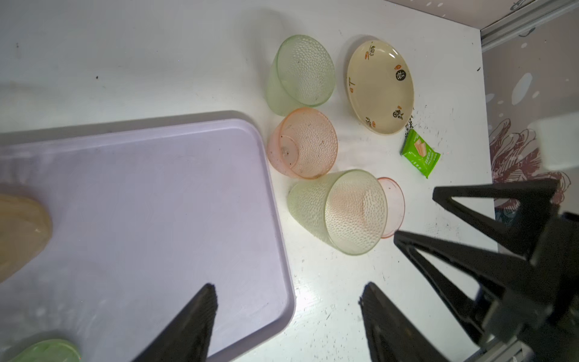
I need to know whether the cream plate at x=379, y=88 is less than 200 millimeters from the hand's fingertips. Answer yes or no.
No

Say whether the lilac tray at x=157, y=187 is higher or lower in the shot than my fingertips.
Higher

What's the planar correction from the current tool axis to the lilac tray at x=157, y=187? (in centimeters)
Left by 14.6 centimeters, then down by 2.7 centimeters

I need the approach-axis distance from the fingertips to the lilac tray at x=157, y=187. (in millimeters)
Around 141 millimeters

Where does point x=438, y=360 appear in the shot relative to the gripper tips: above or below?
Below

